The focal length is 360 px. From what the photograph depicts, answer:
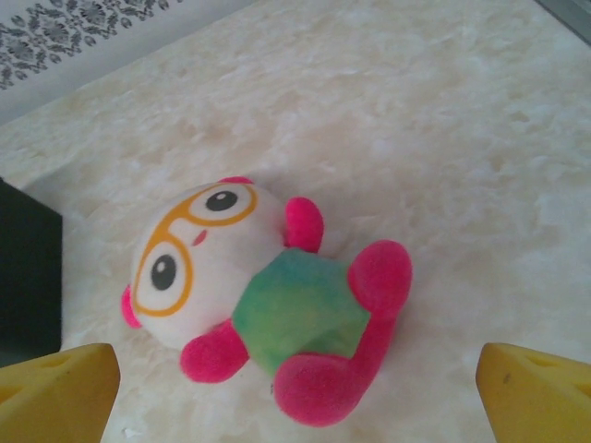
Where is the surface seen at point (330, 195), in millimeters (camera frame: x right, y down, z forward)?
(29, -26, 308)

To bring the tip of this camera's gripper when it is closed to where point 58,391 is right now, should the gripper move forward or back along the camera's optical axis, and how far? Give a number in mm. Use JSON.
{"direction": "back", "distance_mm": 21}

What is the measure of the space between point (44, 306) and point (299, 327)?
0.262 m

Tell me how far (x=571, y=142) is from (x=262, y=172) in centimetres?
24.7

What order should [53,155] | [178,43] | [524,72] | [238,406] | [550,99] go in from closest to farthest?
[238,406] < [550,99] < [524,72] < [53,155] < [178,43]

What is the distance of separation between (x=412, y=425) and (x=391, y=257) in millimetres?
104

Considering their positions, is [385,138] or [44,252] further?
[44,252]

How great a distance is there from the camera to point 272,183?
33.4 centimetres

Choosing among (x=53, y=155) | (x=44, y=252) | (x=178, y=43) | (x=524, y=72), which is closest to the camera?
(x=524, y=72)

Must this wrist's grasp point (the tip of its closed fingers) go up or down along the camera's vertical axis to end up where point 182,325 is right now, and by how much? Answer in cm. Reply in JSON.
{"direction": "down", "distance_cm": 2.6}

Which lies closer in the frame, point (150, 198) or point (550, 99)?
point (550, 99)

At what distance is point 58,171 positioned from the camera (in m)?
0.453

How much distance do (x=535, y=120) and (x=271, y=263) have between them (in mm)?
235

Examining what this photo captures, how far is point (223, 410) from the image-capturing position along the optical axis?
0.250m

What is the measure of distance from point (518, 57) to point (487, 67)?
0.086 feet

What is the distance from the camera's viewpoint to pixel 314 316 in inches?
7.82

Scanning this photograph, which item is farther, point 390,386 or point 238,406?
point 238,406

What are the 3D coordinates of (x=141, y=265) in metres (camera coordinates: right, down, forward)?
(-0.100, 0.026, 0.235)

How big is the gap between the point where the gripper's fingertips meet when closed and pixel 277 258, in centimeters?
13.0

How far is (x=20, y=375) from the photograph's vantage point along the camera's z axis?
7.3 centimetres

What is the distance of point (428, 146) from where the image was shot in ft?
0.986

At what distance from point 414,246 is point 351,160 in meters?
0.099

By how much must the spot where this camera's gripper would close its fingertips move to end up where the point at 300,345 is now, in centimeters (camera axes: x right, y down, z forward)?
(0.2, 2.9, 10.1)

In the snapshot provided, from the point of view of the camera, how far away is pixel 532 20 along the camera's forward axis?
0.330 m

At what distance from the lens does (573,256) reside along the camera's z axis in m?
0.227

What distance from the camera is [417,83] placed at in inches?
13.23

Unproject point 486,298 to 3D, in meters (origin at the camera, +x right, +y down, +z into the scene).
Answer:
(0.122, 0.047, 0.232)
